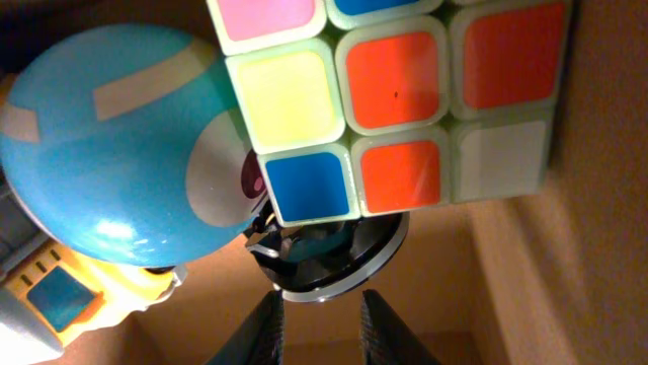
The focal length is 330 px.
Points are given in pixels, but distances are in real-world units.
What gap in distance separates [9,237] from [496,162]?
11.5 cm

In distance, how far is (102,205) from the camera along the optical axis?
0.061 m

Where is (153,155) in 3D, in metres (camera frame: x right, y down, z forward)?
(-0.032, -0.005, 0.061)

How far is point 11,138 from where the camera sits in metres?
0.061

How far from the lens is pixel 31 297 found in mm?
84

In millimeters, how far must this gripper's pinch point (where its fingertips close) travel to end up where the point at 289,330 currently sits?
92

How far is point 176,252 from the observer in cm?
6.8

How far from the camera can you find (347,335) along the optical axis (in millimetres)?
173

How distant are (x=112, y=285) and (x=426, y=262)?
4.71 inches

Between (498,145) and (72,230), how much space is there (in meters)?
0.080

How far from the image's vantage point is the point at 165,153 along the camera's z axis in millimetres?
61

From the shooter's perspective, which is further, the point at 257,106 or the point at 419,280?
the point at 419,280

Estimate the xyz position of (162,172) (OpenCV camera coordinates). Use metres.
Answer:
(-0.031, -0.002, 0.062)

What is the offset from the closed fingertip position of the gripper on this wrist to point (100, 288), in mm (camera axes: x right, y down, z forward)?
(-66, -2, 2)

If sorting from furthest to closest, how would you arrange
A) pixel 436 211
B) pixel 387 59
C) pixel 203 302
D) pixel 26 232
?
pixel 203 302, pixel 436 211, pixel 26 232, pixel 387 59

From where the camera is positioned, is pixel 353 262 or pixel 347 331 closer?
pixel 353 262

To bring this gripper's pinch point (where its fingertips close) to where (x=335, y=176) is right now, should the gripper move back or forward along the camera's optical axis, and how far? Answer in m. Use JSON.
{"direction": "back", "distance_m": 0.033}

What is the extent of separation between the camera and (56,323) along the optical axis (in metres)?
0.090

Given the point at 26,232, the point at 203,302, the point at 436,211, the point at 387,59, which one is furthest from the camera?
the point at 203,302

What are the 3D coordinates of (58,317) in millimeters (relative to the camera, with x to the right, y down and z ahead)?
(-72, 36, 87)

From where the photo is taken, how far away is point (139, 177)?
0.200 feet

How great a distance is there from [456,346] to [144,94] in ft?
0.566

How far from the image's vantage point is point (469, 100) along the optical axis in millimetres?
54

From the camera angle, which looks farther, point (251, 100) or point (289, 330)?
point (289, 330)

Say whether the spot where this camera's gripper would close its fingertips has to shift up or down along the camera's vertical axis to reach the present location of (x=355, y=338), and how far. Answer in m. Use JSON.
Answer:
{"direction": "down", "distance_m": 0.048}

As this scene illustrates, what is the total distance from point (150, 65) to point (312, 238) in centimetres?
5.3
